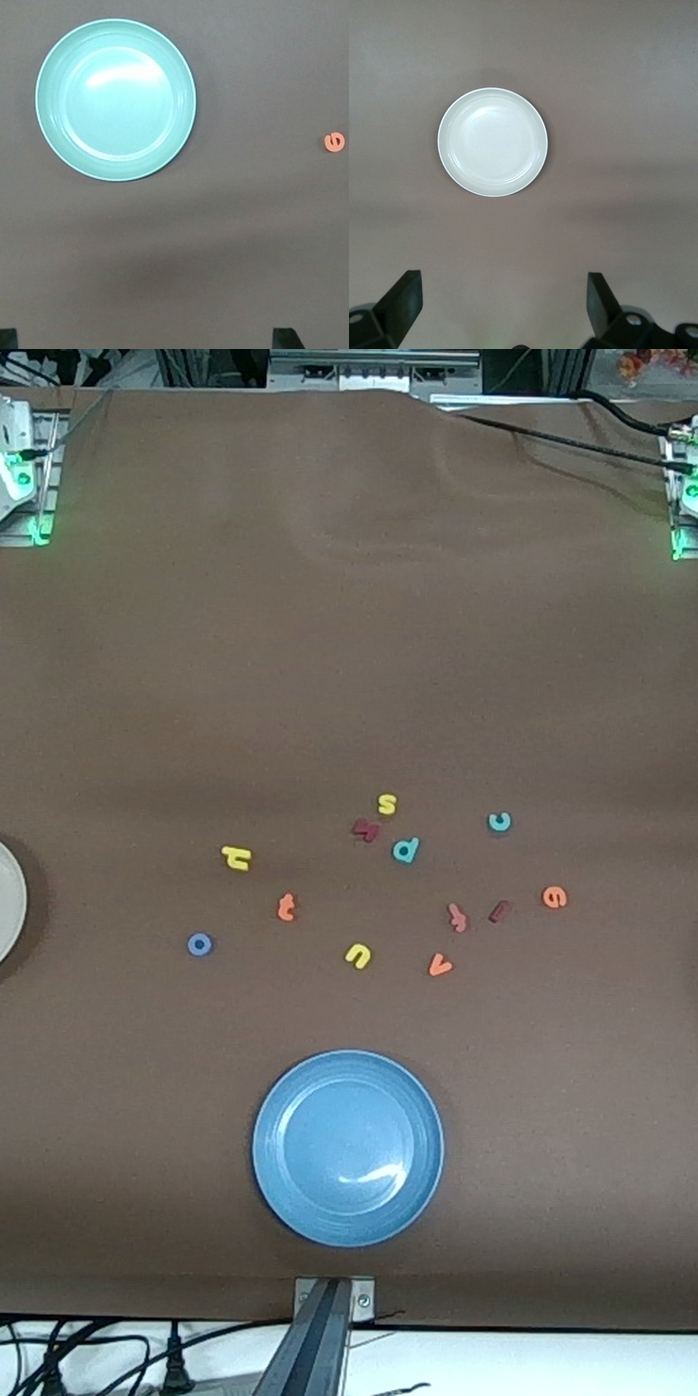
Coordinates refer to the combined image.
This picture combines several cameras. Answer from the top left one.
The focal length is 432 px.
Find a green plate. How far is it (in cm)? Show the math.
Pixel: (116, 99)
Edge pixels: (115, 19), (115, 181)
Apparent size = 181 - 19 = 162 px
True size ≈ 20.0 cm
Distance from the camera = focal length × true size / apparent size = 432 × 20.0 / 162 = 53.3 cm
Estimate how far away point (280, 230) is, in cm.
58.0
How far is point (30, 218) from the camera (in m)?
0.576
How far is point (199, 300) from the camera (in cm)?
59.4
